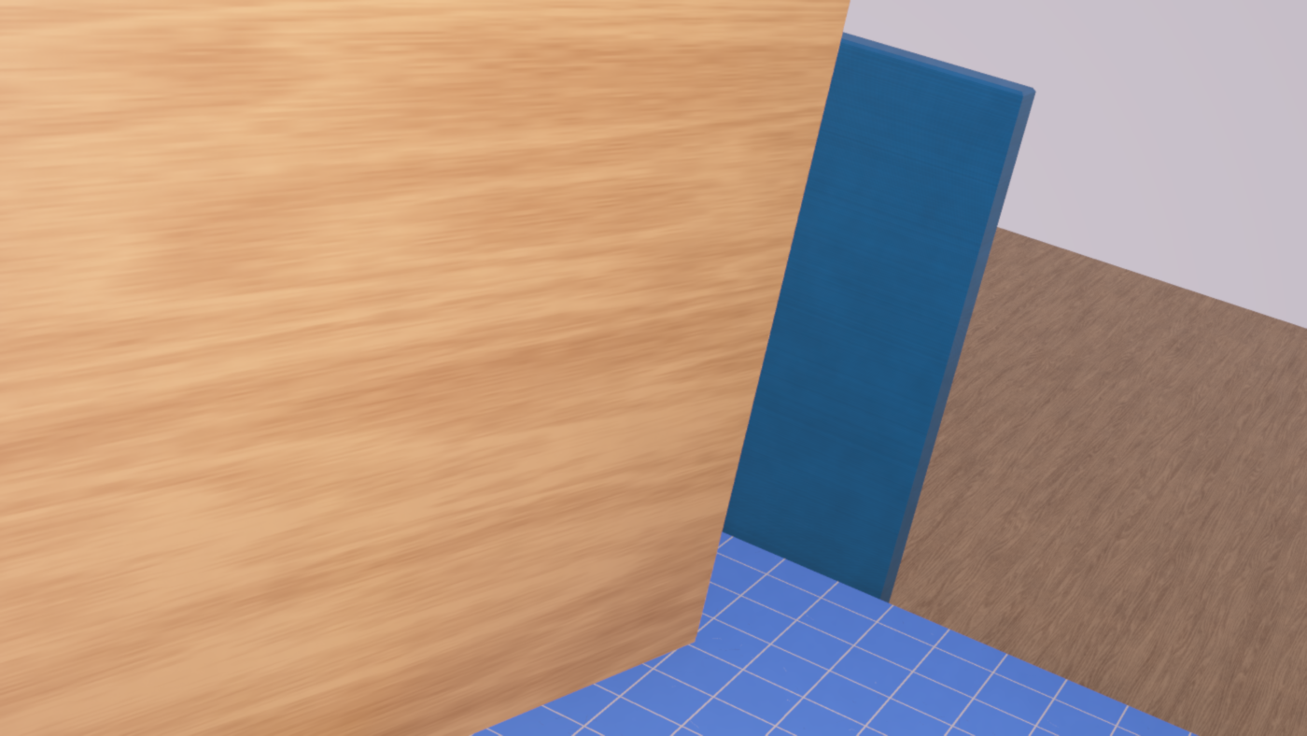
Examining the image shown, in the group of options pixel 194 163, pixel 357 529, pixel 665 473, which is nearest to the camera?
pixel 194 163

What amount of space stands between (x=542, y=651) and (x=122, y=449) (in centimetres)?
34.4

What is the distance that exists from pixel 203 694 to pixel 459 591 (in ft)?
0.514

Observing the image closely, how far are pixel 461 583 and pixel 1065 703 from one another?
1.464 feet

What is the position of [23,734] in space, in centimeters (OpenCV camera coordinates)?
(-26.5, 15.4, 72.1)

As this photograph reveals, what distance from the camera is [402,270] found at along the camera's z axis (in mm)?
778

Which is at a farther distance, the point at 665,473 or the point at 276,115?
the point at 665,473

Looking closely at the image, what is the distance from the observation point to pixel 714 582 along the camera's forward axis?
1.181 m

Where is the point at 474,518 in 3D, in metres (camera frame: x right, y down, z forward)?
(-0.092, 0.078, 0.887)

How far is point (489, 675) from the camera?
951 millimetres

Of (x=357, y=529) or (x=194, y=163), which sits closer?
(x=194, y=163)

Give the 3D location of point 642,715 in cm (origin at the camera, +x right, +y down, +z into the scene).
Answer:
(-0.6, 20.5, 101.2)

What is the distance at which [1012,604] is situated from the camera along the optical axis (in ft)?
9.951

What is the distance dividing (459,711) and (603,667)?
0.119 meters

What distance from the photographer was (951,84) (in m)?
2.023

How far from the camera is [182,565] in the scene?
750 mm

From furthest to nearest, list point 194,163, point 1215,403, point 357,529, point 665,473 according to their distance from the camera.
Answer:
point 1215,403
point 665,473
point 357,529
point 194,163

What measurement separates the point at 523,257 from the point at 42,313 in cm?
25.3

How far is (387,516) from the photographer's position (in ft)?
2.743

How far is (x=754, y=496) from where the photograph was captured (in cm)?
228.5

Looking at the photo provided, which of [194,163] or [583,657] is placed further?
[583,657]

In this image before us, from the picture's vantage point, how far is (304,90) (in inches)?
27.41

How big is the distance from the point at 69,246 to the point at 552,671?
0.445 m
